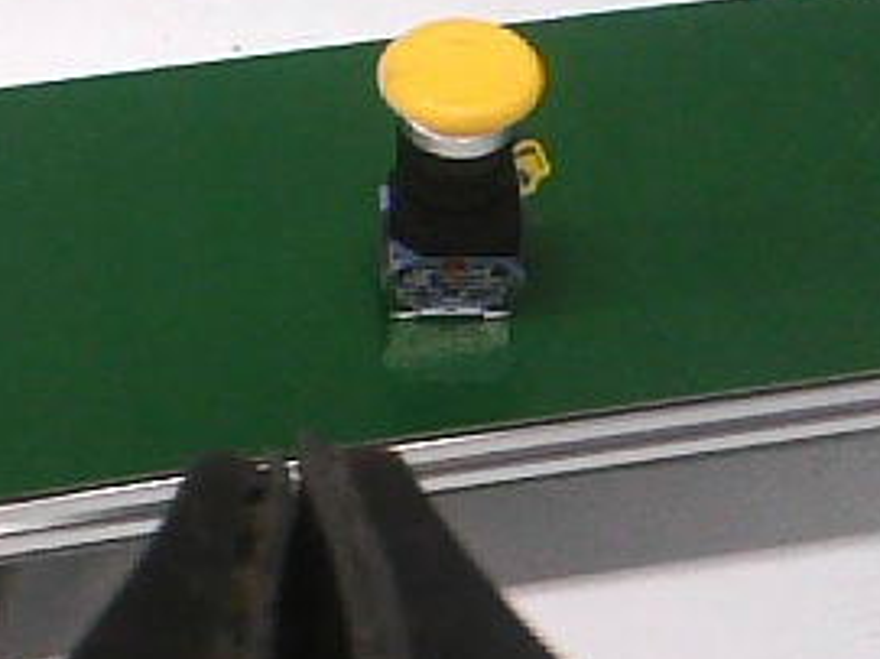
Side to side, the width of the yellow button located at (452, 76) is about 3.8 cm.
